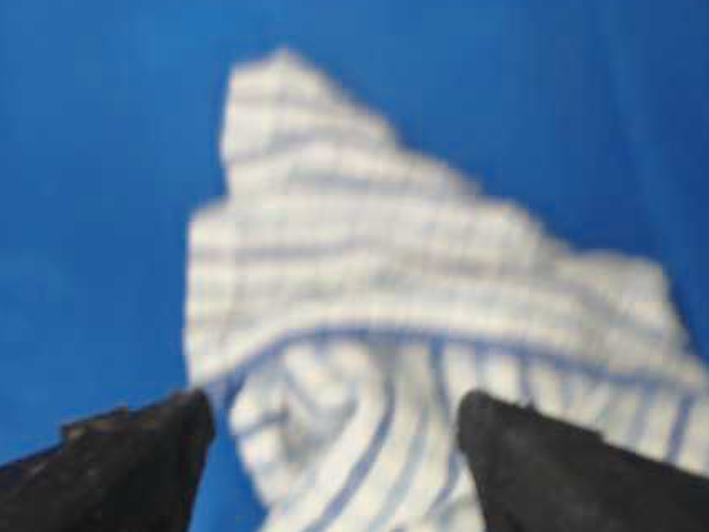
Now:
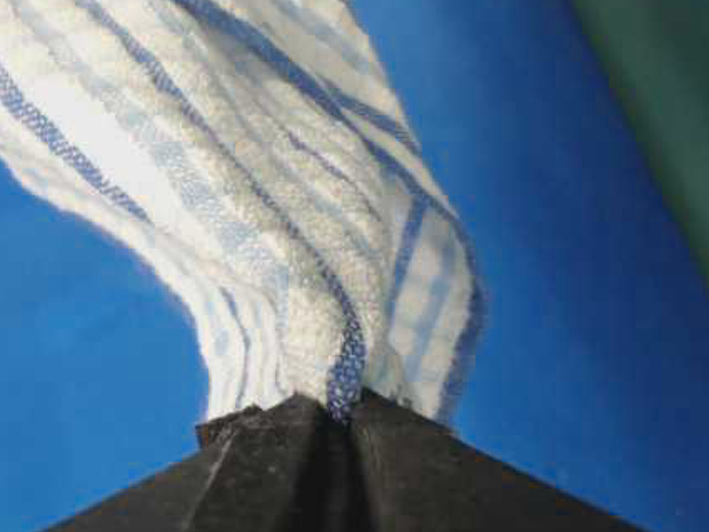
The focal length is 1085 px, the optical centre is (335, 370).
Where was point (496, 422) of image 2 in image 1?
[703, 214]
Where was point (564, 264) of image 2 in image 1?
out of view
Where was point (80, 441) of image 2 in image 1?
[176, 180]
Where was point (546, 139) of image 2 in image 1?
out of view
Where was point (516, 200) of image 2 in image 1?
out of view
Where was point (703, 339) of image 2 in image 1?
out of view
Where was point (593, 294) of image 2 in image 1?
out of view
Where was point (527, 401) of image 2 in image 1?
out of view
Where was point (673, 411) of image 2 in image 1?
out of view
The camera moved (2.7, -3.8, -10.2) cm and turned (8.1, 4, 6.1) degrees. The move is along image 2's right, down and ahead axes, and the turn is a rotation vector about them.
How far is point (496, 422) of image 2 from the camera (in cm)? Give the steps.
In image 1: (703, 214)
Lens distortion: small
With the camera's turn undone = (703, 214) rotated by (-8.1, -4, -6.1) degrees = (607, 337)
Disparity in x = 607 - 496 = 111 px
Pixels from centre = 607 - 335 = 272 px
Depth = (focal length * move right - pixels from centre * move ahead) / disparity = (1085 * 2.7 - 272 * (-10.2)) / 111 = (2929.5 - (-2774.4)) / 111 = 5703.9 / 111 = 51.4 cm
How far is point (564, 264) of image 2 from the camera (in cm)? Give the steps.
In image 1: out of view, so can't triangulate
Estimated depth ≈ 55.9 cm
